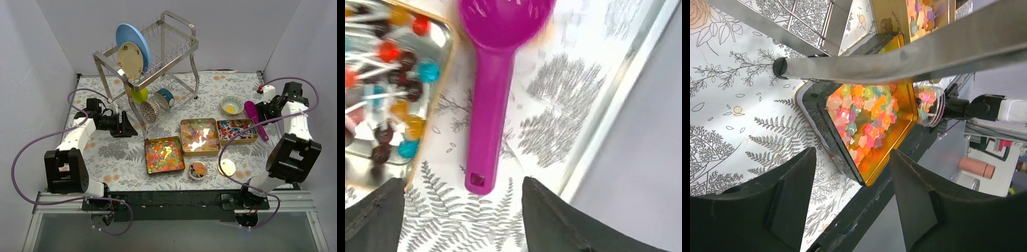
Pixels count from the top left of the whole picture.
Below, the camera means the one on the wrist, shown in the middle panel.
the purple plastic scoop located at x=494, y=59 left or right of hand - right
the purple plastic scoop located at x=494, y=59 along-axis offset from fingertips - 0.095 m
